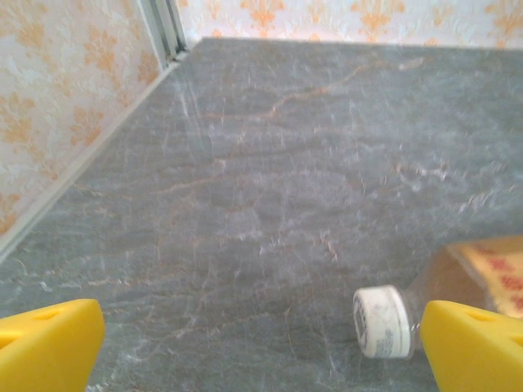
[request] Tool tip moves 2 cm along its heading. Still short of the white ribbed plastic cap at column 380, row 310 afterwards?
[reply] yes
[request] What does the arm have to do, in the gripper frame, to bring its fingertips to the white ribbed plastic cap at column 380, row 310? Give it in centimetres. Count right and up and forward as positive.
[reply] +5.1, -3.2, +3.4
